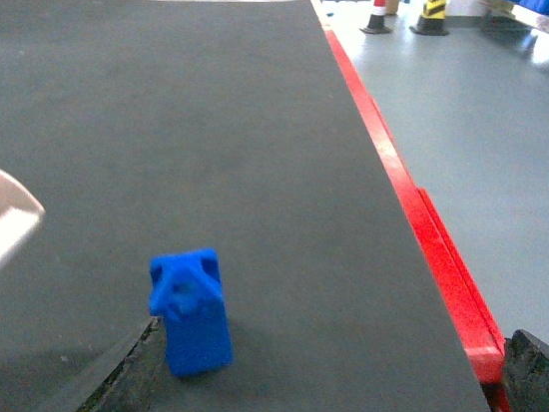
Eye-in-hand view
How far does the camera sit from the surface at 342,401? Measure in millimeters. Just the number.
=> 275
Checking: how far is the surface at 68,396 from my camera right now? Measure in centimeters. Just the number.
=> 7.2
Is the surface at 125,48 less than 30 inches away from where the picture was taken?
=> Nope.
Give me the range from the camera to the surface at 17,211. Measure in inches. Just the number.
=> 10.3
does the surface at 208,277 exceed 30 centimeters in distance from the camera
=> Nope.
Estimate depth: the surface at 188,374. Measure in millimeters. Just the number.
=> 292
